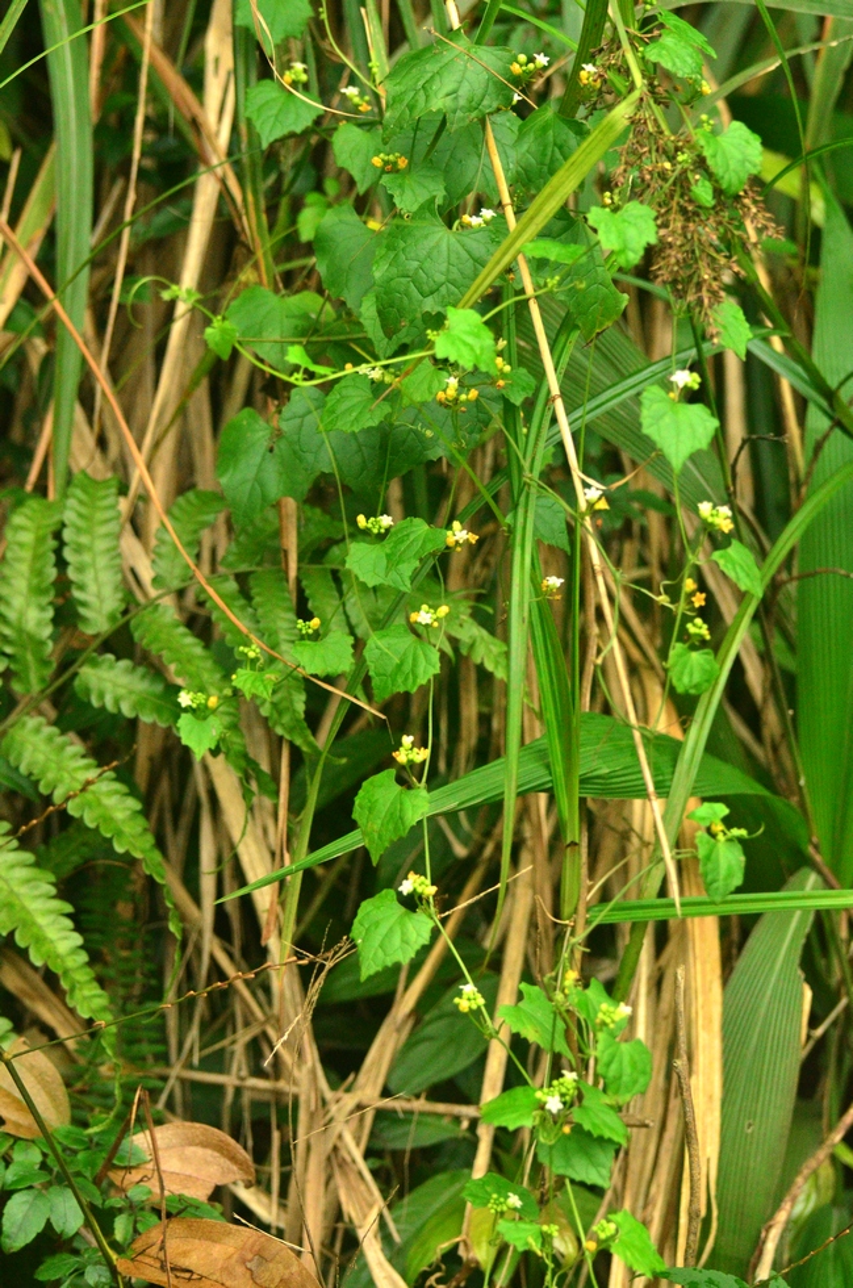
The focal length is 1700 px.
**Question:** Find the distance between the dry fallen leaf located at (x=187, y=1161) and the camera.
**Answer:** around 80.0 centimeters

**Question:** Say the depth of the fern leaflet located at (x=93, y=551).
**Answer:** around 87.9 centimeters

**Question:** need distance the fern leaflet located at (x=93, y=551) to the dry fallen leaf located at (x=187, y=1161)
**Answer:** around 30.8 centimeters

